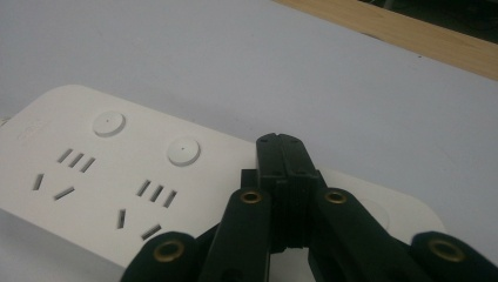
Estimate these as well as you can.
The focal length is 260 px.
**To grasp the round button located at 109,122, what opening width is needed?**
1.4 cm.

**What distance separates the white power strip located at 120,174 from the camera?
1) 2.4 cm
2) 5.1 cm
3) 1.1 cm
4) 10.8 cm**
4)

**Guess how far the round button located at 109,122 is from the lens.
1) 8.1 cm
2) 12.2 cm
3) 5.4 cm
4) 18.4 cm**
2)

